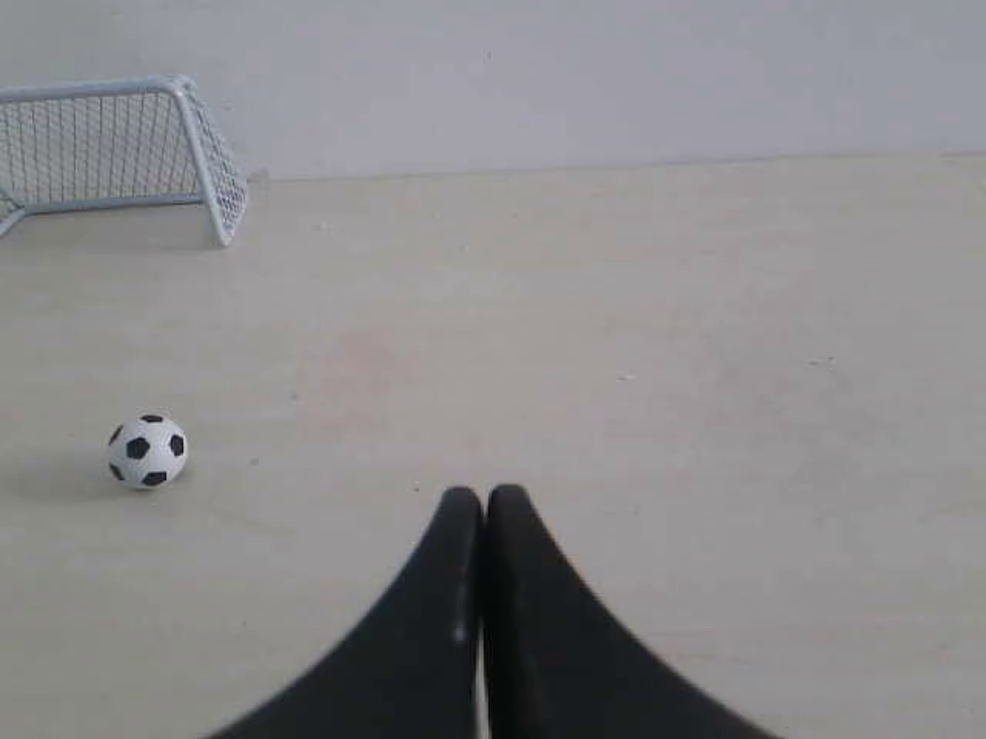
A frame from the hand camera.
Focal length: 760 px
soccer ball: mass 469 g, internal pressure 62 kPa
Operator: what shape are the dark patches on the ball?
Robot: they look like pentagons.
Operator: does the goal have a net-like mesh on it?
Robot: yes, it does
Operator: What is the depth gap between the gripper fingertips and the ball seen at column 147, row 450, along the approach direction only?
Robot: approx. 214mm
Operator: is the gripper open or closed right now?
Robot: the gripper looks closed, or very nearly so.
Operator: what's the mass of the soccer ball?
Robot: the soccer ball's mass is 469 g.
